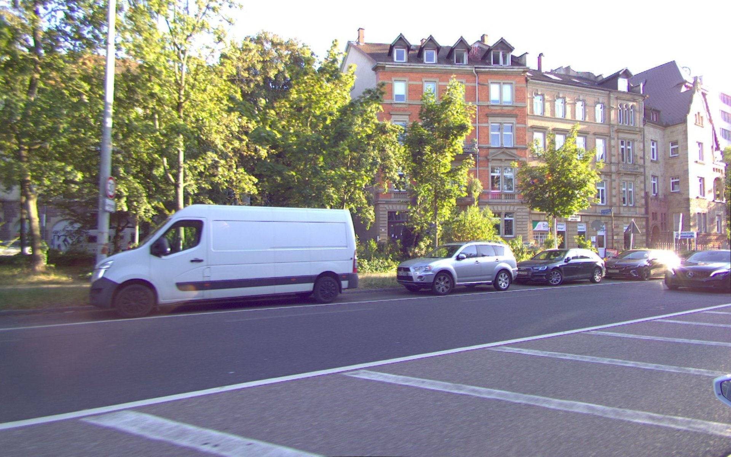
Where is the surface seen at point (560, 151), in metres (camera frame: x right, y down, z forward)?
(9.42, -3.77, 18.37)

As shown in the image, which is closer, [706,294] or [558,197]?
[706,294]

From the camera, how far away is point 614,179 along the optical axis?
118 feet

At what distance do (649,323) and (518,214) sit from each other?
27.3 m

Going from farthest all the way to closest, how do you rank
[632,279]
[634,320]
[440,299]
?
1. [632,279]
2. [440,299]
3. [634,320]

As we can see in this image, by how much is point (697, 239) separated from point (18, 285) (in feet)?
168

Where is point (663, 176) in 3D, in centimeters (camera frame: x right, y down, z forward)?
(3068, -550, 3896)

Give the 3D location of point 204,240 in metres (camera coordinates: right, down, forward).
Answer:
(-3.70, 0.19, 8.47)

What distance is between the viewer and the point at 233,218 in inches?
351

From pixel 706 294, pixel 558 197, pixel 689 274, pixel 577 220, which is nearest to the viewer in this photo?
pixel 706 294

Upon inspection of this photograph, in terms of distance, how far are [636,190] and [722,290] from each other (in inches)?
1147

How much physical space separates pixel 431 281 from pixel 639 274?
1224cm

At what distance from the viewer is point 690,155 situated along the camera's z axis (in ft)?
125

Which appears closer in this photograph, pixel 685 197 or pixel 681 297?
pixel 681 297

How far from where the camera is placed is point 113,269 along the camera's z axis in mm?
7634

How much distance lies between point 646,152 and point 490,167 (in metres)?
17.2

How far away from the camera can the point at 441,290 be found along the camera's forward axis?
11.7 metres

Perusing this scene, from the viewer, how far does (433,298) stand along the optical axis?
33.9 ft

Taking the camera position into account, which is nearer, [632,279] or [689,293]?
[689,293]

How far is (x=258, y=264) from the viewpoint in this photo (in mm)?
9036

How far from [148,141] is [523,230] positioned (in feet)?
95.1

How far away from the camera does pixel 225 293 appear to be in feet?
28.6

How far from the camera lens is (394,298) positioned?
32.9 feet
